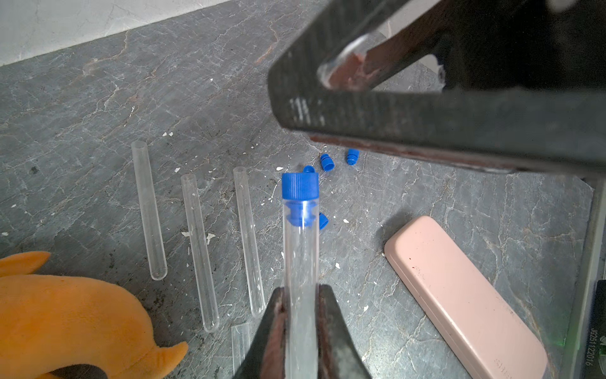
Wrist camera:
Point column 153, row 178 lies at roughly 246 mm from the camera.
Relative to the camera, point column 106, row 193 sits at a depth of 231 mm.
Given point column 108, row 207 and point column 175, row 333, the farther one from the lens is point column 108, row 207.
Measured in 3D, the distance from point column 153, row 178 to point column 274, row 199 is 142 mm.
The distance of point column 55, row 68 from point column 175, row 333 is about 367 mm.
